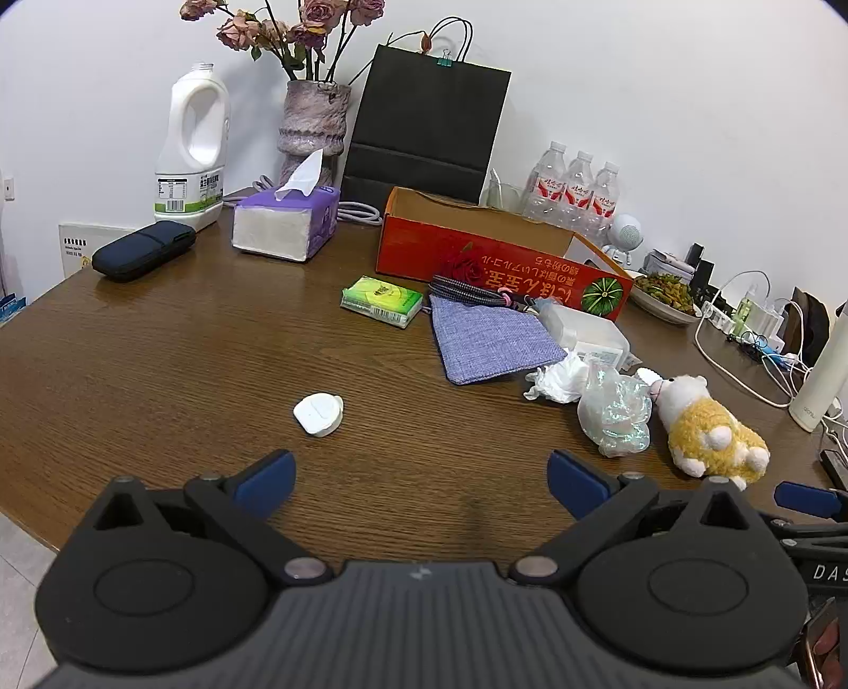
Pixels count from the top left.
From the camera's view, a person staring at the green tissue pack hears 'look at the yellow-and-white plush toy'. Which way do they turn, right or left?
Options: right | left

right

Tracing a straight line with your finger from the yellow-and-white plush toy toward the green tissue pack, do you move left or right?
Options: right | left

left

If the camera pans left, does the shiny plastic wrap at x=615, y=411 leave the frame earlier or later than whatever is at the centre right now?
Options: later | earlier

earlier

